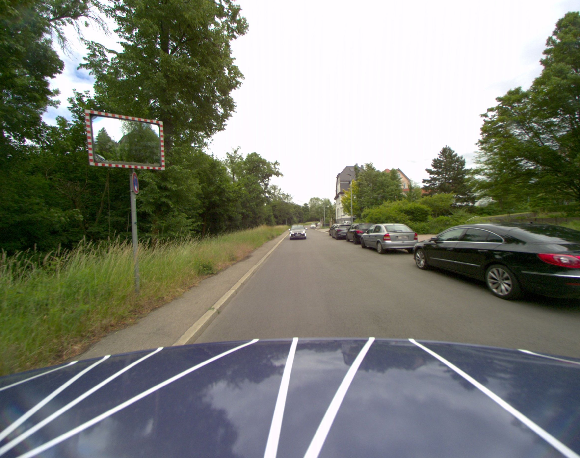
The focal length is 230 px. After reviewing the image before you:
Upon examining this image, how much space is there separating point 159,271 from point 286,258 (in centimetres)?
636

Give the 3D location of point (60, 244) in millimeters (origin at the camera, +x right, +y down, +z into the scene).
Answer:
(-12632, 840, 12831)

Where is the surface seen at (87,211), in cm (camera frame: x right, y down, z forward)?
(-1412, -124, 1616)

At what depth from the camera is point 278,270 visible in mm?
8331

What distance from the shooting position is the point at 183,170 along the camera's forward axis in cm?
968

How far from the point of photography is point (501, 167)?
45.1ft

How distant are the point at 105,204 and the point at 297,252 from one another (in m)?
15.3

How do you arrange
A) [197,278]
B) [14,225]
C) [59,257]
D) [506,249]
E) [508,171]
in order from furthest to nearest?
[508,171] → [59,257] → [14,225] → [197,278] → [506,249]

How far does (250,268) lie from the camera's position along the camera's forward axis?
8.35 m

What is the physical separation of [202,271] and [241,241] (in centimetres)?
713

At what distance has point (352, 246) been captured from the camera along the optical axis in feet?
51.1

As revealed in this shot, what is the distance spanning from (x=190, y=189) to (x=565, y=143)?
17.8 meters

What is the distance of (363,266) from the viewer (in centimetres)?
837

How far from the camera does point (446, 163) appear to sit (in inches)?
1425

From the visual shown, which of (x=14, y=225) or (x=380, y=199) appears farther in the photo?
(x=380, y=199)

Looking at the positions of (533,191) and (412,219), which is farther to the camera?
(412,219)

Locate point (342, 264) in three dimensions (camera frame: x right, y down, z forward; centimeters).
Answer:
(208, 142, 888)

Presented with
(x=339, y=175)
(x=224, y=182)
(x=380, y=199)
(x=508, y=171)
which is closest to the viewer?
(x=508, y=171)

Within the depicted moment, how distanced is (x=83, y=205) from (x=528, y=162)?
28.6 metres

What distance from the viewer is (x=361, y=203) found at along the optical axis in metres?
36.7

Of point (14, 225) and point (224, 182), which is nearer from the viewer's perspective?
point (14, 225)

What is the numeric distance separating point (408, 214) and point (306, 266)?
1793 centimetres

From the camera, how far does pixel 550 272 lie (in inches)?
131
